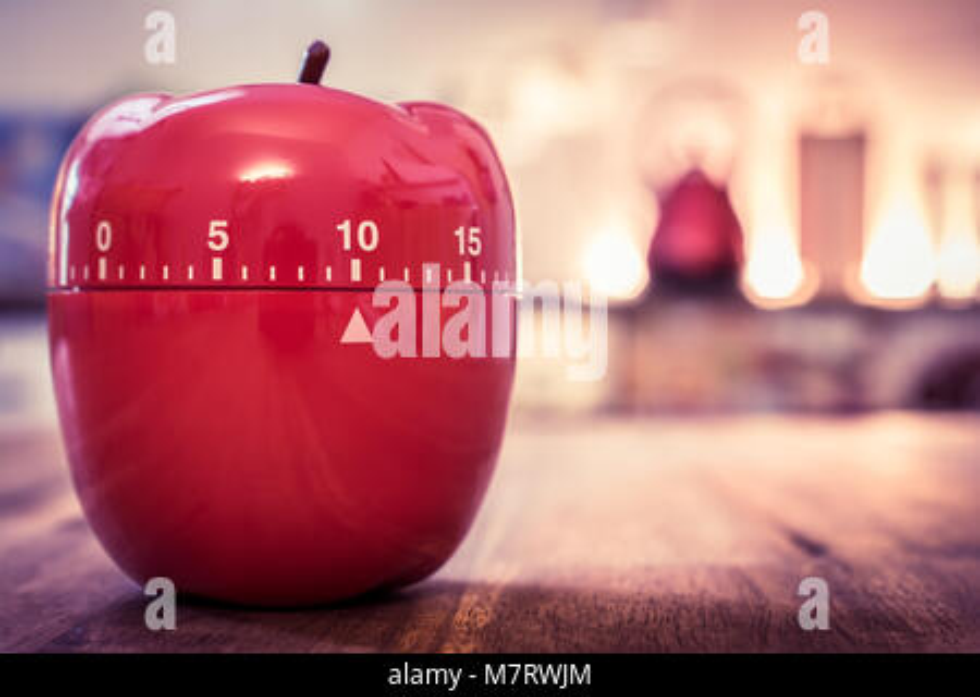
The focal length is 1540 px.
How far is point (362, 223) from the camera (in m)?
0.206
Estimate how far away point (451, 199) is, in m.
0.213
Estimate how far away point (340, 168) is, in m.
0.206
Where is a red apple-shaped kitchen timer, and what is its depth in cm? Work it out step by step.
Position in the image: (275, 334)
Endpoints: (266, 86), (279, 604)
Apparent size = sqrt((279 - 266)^2 + (604 - 86)^2) = 518 px
Real size: about 7.0 cm
Depth = focal length * real size / apparent size = 1540 * 7.0 / 518 = 20.8 cm
